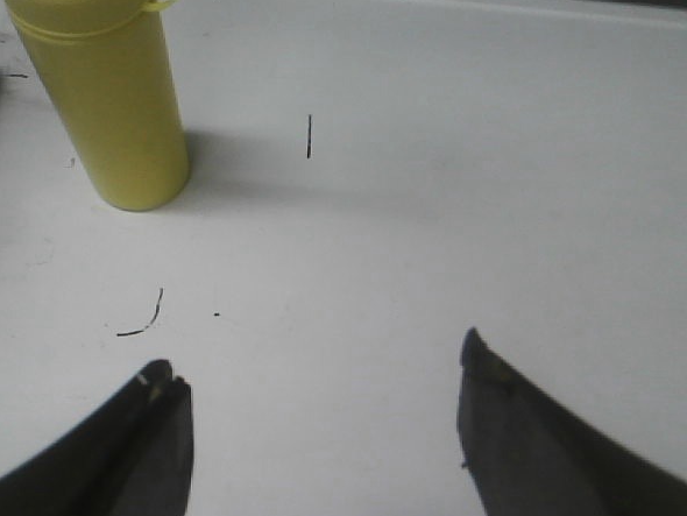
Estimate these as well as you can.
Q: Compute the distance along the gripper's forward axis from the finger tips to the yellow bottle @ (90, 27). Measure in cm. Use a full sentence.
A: In the pointing direction, the distance still to close between the jaws and the yellow bottle @ (90, 27) is 15.3 centimetres.
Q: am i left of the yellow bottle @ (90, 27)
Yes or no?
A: no
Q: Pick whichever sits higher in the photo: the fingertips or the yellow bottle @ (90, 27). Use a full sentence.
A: The yellow bottle @ (90, 27) is higher in the photo.
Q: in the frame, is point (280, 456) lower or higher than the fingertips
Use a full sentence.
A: Point (280, 456) is lower in the frame.
